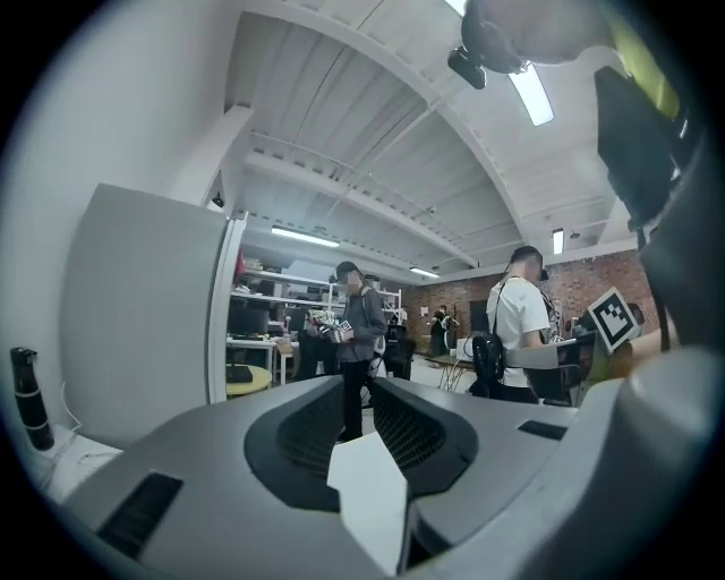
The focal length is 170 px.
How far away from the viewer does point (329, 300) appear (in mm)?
3322

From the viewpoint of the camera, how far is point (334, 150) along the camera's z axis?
1.537m

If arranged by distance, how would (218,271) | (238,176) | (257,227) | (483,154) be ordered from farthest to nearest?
1. (257,227)
2. (238,176)
3. (483,154)
4. (218,271)

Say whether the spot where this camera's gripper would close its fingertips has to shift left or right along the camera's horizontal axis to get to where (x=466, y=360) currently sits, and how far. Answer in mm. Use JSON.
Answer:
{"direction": "right", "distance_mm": 1144}

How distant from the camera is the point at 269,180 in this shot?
1974 mm

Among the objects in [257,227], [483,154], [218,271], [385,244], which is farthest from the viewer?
[385,244]

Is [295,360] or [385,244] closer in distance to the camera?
[295,360]

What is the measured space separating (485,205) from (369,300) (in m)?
2.382

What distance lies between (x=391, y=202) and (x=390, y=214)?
0.190 m

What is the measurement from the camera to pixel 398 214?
2.593 metres

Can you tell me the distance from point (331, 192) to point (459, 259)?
359.2 centimetres

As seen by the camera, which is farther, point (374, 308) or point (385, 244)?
point (385, 244)

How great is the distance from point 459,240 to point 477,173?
1853 mm

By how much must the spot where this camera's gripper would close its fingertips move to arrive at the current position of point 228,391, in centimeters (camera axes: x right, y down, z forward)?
(-80.2, 54.5, 65.5)

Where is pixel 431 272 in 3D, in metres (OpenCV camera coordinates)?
(1.813, -0.474, 4.360)

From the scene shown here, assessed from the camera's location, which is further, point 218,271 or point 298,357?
point 298,357

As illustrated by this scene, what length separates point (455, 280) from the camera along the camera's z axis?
4400mm

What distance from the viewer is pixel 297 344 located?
1.913 meters

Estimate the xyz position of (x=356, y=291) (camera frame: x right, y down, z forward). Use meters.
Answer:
(-0.056, 0.013, 1.407)

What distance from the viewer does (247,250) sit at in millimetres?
3338

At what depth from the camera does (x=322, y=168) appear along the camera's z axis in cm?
181.4

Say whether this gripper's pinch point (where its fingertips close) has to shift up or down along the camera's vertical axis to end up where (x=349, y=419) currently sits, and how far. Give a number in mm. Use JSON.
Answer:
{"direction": "down", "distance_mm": 1075}

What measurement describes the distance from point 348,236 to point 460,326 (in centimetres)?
357.3

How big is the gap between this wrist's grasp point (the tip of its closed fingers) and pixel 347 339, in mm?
1184

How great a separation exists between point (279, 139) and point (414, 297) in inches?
188.18

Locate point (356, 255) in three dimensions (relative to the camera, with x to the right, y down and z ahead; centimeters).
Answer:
(-17.3, -89.8, 434.0)

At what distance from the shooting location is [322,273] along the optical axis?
14.704 ft
